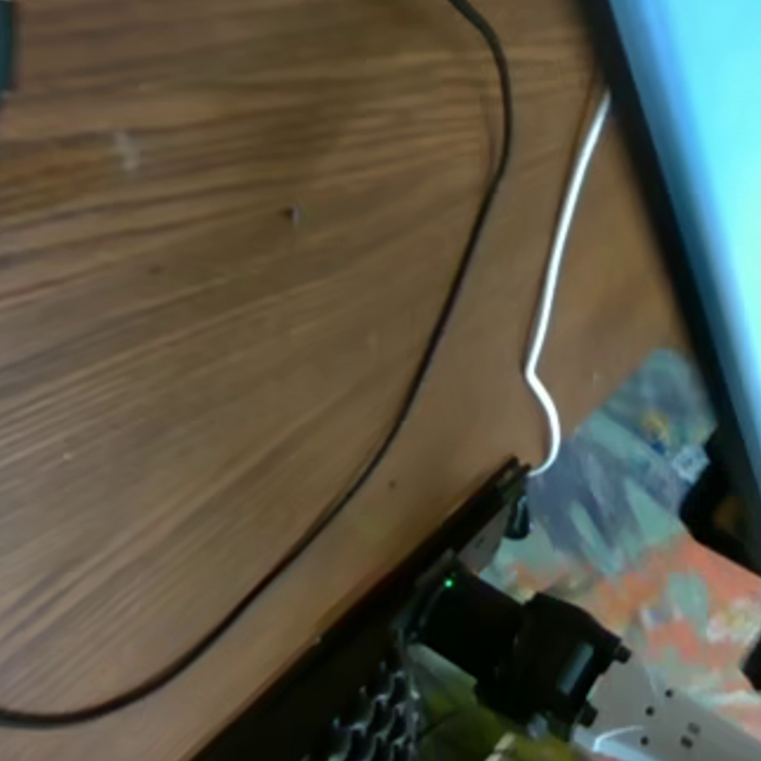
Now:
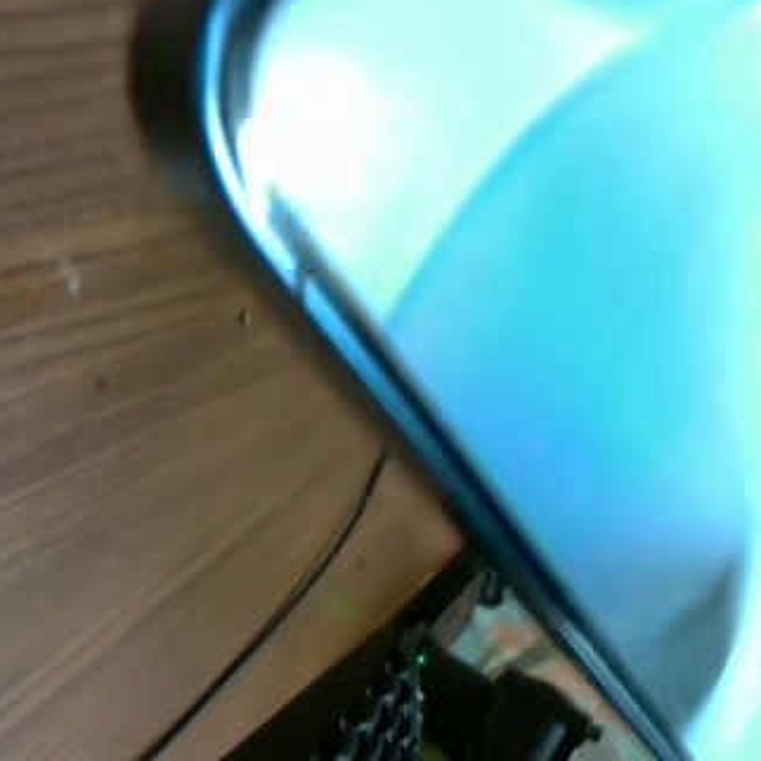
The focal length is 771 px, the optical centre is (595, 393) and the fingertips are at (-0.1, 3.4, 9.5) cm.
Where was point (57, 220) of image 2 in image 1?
[115, 90]
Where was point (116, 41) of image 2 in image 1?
out of view
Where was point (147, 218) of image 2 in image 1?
[200, 97]
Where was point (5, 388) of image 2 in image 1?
[64, 264]
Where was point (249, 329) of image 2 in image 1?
[296, 228]
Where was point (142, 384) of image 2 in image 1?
[194, 274]
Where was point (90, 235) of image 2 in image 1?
[146, 109]
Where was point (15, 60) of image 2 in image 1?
out of view
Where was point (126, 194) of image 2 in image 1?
[181, 69]
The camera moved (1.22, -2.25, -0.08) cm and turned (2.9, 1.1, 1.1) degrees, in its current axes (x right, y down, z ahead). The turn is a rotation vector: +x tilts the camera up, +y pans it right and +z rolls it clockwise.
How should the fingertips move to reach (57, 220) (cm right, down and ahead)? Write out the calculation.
In image 1: (115, 90)
Lens distortion: small
With the camera's turn undone = (115, 90) rotated by (-2.9, -1.1, -1.1) degrees = (98, 140)
Shift in y = 140 - 220 = -80 px
Pixels from centre = 140 - 393 = -253 px
Depth = (focal length * move down - pixels from centre * move ahead) / shift = (771 * (-2.25) - (-253) * (-0.08)) / (-80) = (-1734.75 - 20.24) / (-80) = -1754.99 / (-80) = 21.9 cm
Right of the camera ≈ -15.5 cm
Down from the camera ≈ -5.0 cm
From the fingertips = (right, down, depth) - fingertips = (-15.5, -5.0, 21.9) - (-0.1, 3.4, 9.5) = (-15.4, -8.4, 12.4) cm
If I closed now, would that point be between the fingertips? no
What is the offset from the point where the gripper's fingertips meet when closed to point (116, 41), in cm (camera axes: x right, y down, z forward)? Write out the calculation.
In image 1: out of view, so can't triangulate
Depth by eye ≈ 20.8 cm
Right of the camera ≈ -13.1 cm
Down from the camera ≈ -9.6 cm
From the fingertips = (right, down, depth) - fingertips = (-13.1, -9.6, 20.8) - (-0.1, 3.4, 9.5) = (-13.0, -13.0, 11.3) cm
If I closed now, would that point be between the fingertips? no
